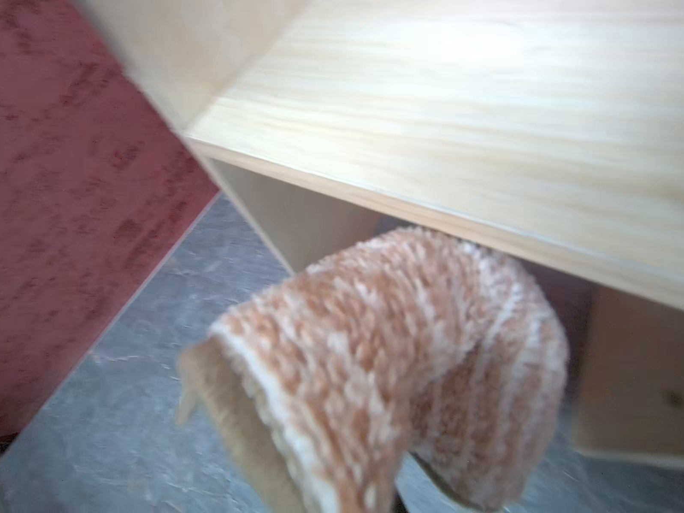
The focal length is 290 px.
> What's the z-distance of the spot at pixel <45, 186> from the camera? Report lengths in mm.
About 348 millimetres.
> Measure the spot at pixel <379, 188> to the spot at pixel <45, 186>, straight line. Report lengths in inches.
Close to 18.0 inches.
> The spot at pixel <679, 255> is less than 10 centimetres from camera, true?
yes
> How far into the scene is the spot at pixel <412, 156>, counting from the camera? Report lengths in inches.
About 3.7 inches from the camera.
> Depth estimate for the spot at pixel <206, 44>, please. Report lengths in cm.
Roughly 12.8 centimetres.
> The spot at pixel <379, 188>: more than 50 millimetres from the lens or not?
yes
